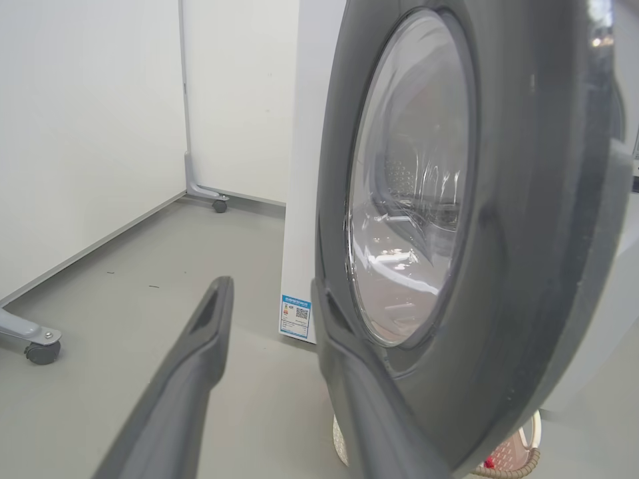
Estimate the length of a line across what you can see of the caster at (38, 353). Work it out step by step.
Actual size ≈ 5.4 cm
Endpoints: (25, 354), (58, 352)
Size in the image = √((58 - 25)² + (354 - 352)²) = 33 px
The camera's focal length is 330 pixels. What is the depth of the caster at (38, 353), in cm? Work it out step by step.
Depth = focal length · actual size / size in the image = 330 · 5.4 / 33 = 54.0 cm
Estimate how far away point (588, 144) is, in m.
0.084
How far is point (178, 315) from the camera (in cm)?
70.0
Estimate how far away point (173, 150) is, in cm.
116.5
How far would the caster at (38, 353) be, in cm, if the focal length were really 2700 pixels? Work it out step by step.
Depth = focal length · actual size / size in the image = 2700 · 5.4 / 33 = 441.8 cm
